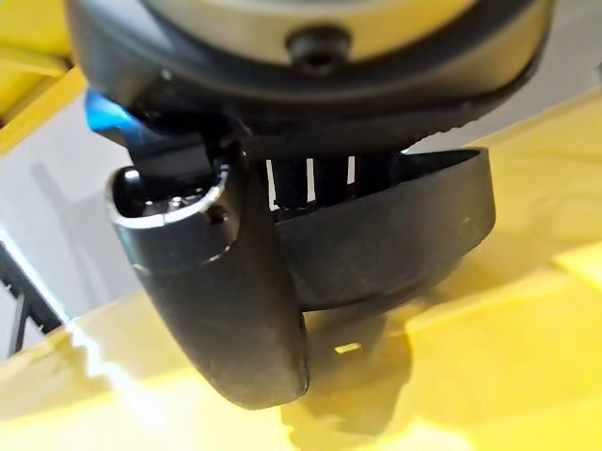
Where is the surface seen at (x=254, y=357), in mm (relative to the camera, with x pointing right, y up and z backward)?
(-11, -29, -68)

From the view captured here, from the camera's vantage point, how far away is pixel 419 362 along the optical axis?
3.66 inches

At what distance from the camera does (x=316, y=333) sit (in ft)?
0.413

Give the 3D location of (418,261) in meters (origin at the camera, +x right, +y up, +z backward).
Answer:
(0.033, -0.007, -0.079)

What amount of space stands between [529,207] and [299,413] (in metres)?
0.146

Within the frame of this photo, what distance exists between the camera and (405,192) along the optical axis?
0.237 feet

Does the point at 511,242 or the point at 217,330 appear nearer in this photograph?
the point at 217,330

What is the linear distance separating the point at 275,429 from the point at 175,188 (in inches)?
3.41

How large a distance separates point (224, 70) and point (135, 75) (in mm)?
16

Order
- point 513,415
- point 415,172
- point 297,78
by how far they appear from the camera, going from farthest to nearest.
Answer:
point 415,172 → point 513,415 → point 297,78

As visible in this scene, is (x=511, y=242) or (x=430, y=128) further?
(x=511, y=242)

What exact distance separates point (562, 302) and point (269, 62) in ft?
0.357

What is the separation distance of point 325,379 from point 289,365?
3.9 centimetres

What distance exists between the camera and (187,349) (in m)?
0.068

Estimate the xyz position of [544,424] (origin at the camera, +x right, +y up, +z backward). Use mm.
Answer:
(57, -44, -65)

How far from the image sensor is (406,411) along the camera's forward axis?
0.082 meters

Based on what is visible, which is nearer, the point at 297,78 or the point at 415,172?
the point at 297,78

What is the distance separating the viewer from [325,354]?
114 millimetres

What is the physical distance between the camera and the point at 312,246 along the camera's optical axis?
7.3 centimetres

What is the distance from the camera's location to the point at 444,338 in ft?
0.315

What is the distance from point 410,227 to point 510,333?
5.0cm

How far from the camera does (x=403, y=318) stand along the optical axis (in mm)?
111

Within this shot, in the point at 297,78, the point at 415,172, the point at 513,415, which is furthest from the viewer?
the point at 415,172
